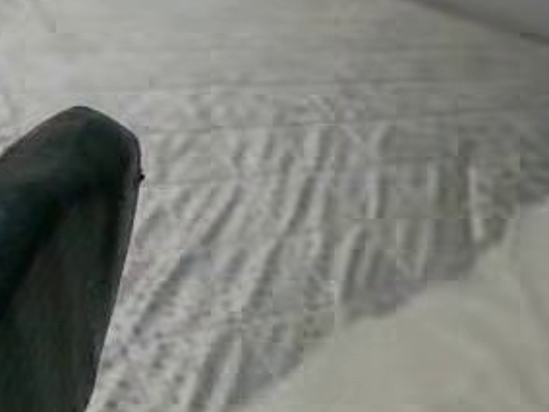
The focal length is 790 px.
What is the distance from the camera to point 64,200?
77mm

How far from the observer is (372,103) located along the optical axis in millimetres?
1030

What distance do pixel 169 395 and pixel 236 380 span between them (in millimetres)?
53

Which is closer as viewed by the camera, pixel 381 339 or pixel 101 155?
pixel 101 155

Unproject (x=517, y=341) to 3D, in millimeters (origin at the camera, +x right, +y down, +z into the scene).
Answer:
(149, 82, 483)

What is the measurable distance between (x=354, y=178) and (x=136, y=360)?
357 mm

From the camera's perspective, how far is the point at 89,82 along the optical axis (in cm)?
91.7

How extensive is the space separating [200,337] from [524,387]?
28.0cm

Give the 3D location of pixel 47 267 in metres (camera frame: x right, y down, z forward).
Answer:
(-0.020, 0.005, 0.073)

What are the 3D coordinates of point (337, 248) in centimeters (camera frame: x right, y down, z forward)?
(6.3, 4.0, 77.2)

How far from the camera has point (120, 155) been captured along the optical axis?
95mm

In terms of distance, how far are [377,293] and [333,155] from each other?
0.730 ft

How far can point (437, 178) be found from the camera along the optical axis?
91.8cm

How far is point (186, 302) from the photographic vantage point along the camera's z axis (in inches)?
26.49

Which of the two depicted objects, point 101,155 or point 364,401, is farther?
point 364,401

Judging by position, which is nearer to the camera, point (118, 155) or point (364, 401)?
point (118, 155)

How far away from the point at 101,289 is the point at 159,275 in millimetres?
604

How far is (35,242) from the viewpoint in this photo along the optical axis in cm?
7.1

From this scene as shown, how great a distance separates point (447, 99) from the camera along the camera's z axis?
1092 mm

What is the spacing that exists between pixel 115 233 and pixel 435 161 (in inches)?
34.59

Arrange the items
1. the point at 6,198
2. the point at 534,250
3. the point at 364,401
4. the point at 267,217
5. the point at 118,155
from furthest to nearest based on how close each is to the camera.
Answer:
the point at 267,217, the point at 534,250, the point at 364,401, the point at 118,155, the point at 6,198

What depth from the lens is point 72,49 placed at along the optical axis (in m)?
0.971

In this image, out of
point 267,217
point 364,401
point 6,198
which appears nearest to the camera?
point 6,198
